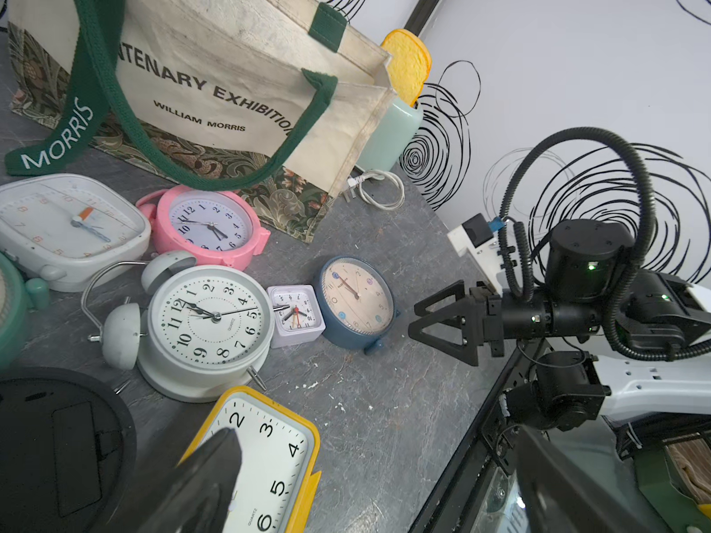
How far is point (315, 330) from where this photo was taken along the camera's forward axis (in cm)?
35.2

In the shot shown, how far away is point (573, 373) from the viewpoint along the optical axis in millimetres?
385

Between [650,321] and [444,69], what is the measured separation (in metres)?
0.704

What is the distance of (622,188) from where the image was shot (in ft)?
1.812

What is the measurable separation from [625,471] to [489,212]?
0.590 metres

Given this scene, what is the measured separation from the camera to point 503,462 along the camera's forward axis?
41.0 centimetres

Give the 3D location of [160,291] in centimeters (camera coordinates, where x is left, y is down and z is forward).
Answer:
(16.6, 2.0, 26.9)

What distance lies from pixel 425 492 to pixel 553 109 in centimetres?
70.4

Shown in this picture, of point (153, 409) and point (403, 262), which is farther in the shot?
point (403, 262)

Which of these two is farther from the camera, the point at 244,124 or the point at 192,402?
the point at 244,124

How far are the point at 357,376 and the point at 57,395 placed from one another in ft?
0.869

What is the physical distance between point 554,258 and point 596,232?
0.043 m

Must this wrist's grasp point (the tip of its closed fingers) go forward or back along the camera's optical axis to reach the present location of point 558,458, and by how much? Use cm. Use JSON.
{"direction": "back", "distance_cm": 2.2}

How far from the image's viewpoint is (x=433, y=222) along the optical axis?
0.728 meters

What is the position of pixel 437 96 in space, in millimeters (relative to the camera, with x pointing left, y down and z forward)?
(-214, -415, 767)

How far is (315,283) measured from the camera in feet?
1.302

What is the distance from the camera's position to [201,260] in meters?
0.321

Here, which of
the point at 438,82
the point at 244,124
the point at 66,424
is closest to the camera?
the point at 66,424

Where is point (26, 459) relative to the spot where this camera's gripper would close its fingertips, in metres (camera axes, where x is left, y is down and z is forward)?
(0.192, 0.050, 0.087)

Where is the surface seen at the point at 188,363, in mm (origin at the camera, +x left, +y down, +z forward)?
(135, 74, 253)

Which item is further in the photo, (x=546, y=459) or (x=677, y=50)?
(x=677, y=50)

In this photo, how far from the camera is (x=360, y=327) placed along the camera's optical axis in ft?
1.266

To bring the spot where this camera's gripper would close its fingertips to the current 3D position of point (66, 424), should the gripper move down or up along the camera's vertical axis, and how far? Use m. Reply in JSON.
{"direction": "down", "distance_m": 0.040}

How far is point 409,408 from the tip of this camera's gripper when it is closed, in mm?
329

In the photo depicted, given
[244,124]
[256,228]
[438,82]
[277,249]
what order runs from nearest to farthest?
[244,124]
[256,228]
[277,249]
[438,82]

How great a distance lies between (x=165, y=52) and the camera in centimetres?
25.2

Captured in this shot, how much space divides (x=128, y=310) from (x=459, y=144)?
74.7cm
